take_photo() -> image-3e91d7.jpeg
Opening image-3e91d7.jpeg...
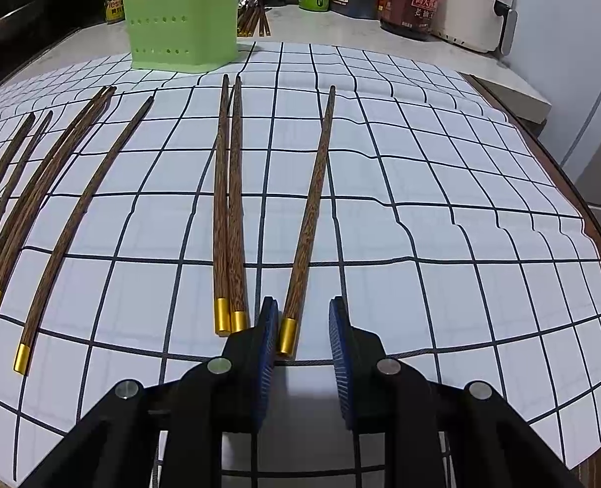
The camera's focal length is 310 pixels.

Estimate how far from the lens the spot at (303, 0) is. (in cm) 56.6
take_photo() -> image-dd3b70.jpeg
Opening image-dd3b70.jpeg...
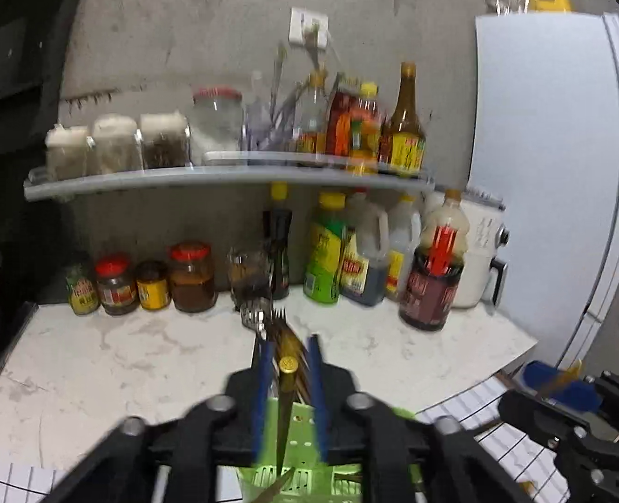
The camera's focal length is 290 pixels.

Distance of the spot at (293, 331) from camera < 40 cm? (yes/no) No.
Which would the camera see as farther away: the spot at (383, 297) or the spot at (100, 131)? spot at (383, 297)
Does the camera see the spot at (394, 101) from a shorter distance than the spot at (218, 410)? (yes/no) No.
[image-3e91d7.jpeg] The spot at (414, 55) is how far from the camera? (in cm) 41.1
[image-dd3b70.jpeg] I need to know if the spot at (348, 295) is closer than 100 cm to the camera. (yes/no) Yes.
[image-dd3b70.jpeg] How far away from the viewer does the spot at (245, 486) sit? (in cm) 14.3
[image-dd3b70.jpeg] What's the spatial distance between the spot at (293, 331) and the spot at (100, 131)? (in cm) 50.1
